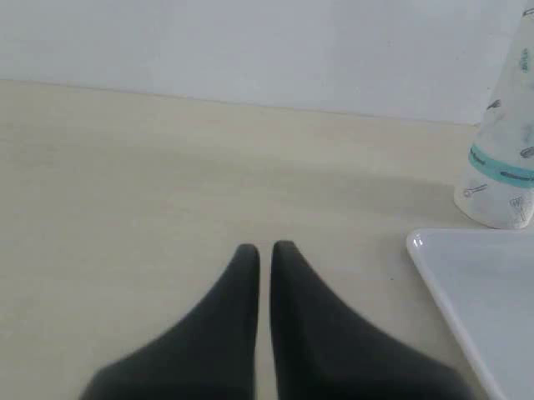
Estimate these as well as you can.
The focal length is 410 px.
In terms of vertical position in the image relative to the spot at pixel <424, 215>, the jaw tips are further down.
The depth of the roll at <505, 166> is 41.1 centimetres.
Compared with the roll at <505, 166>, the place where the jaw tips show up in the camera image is lower.
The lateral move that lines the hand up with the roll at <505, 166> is 23.6 centimetres right.
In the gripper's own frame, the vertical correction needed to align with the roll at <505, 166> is 5.8 centimetres down.
